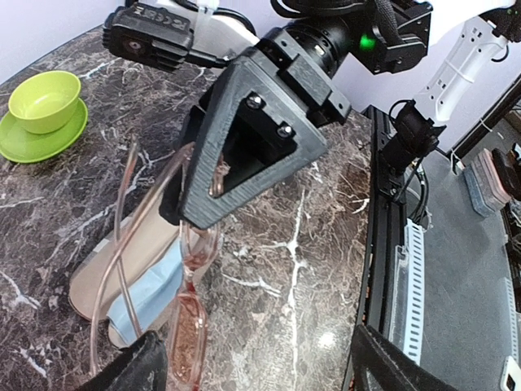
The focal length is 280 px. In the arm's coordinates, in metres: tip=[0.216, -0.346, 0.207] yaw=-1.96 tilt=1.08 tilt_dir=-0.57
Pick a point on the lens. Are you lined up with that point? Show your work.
Lens: pixel (189, 334)
Spot straight below the gripper: (198, 362)
Offset right in the picture ≈ -0.022 m
Offset up in the picture ≈ 0.009 m
Picture right, in the arm's axes = (cos(yaw), sin(yaw)) = (cos(-1.96), sin(-1.96)) = (-0.379, -0.925)
Picture up, in the arm's axes = (-sin(yaw), cos(yaw)) = (0.925, -0.379)
Move = offset right × picture right + offset up × picture up = -0.022 × (-0.379, -0.925) + 0.009 × (0.925, -0.379) = (0.017, 0.017) m
Goal = tip + move = (0.216, -0.346) + (0.017, 0.017) = (0.233, -0.329) m
Length of the move = √(0.017² + 0.017²) = 0.024 m
Lined up (within 0.02 m)? 0.024 ≥ 0.02, so no
